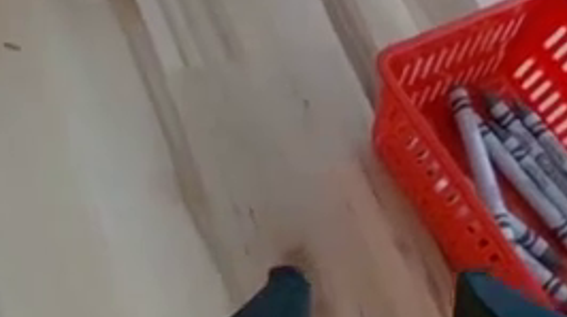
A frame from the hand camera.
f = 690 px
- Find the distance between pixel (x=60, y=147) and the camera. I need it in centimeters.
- 28.6 centimeters
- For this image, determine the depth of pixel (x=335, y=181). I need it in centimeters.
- 30.6 centimeters
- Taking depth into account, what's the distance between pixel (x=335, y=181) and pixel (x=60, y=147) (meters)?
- 0.116 meters
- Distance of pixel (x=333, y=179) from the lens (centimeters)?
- 30.7 centimeters
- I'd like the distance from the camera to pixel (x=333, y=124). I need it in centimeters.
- 32.0 centimeters
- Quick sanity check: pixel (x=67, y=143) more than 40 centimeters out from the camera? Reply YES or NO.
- NO
